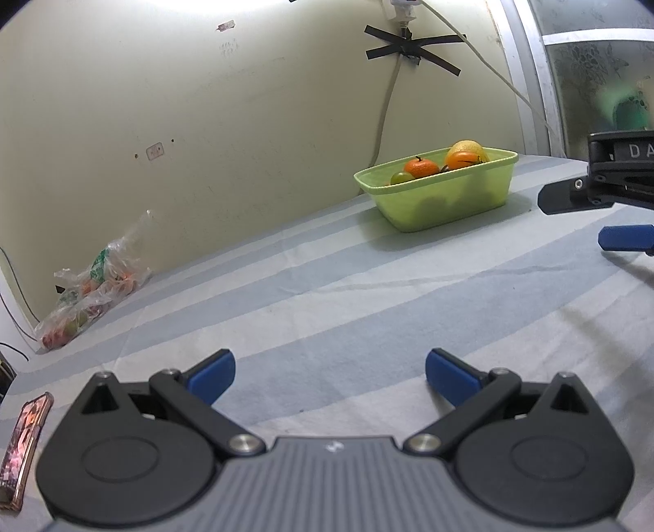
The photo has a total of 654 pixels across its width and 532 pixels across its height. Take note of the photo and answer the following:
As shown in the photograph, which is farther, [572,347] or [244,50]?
[244,50]

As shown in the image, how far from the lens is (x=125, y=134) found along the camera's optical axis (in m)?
0.404

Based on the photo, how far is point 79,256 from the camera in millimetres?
467

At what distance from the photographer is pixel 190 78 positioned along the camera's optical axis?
39.3 centimetres

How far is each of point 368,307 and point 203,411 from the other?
0.154 m

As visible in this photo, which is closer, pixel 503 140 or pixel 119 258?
pixel 119 258

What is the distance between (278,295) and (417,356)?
0.147 m

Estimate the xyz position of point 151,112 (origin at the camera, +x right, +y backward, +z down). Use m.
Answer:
(-0.321, -0.401, -0.296)

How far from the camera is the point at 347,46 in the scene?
1.375 feet

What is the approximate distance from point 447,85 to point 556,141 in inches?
11.02

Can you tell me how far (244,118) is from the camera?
44.7cm

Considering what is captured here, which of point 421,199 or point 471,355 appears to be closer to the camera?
point 471,355

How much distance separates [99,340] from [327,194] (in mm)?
442

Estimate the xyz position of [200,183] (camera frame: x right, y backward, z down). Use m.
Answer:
(-0.236, -0.477, -0.172)

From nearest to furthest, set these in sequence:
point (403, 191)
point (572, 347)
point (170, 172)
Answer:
point (572, 347) → point (403, 191) → point (170, 172)

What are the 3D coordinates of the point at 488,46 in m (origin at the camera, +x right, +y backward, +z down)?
(0.327, -0.443, -0.503)

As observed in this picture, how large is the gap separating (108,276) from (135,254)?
0.069 meters

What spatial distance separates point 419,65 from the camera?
452 mm

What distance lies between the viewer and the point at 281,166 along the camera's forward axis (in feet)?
1.626

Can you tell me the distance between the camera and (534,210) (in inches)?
10.00

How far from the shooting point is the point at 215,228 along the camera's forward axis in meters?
0.515

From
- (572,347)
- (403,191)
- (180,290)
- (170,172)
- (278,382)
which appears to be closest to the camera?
(572,347)

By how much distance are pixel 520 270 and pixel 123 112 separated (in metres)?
0.622
